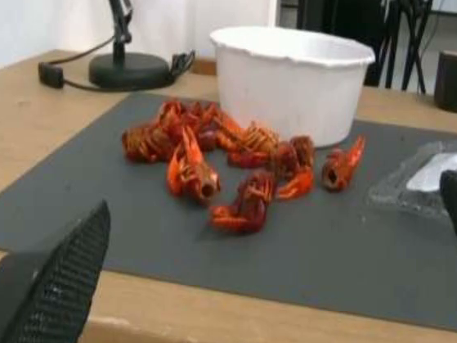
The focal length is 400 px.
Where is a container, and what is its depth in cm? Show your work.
Location: (293, 81)
Edge pixels: (217, 63), (358, 99)
Size in the image = √((358 - 217)² + (99 - 63)²) = 146 px
Actual size ≈ 18.4 cm
Depth = focal length · actual size / size in the image = 400 · 18.4 / 146 = 50.4 cm
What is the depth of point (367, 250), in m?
0.337
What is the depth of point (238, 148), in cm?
47.5
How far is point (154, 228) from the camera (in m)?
0.338
